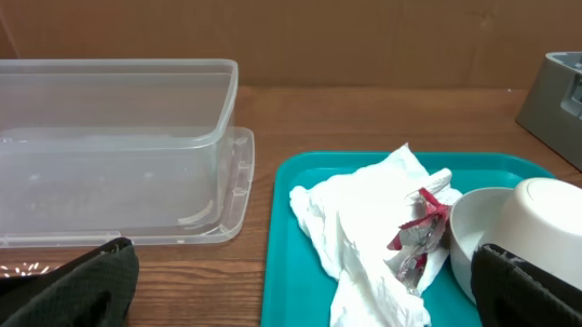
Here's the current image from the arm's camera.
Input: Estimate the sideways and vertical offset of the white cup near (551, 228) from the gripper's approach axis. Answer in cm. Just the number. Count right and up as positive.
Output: (15.2, -7.5)
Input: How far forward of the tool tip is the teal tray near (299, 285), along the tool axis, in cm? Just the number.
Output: 12.0
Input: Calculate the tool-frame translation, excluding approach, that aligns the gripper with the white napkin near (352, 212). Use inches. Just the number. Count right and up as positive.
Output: (1.6, -5.0)
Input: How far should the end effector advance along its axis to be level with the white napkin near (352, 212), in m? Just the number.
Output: 0.178
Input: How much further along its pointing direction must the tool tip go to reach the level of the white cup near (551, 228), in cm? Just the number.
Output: 9.7
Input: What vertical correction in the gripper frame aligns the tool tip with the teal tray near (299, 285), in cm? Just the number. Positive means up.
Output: -15.1
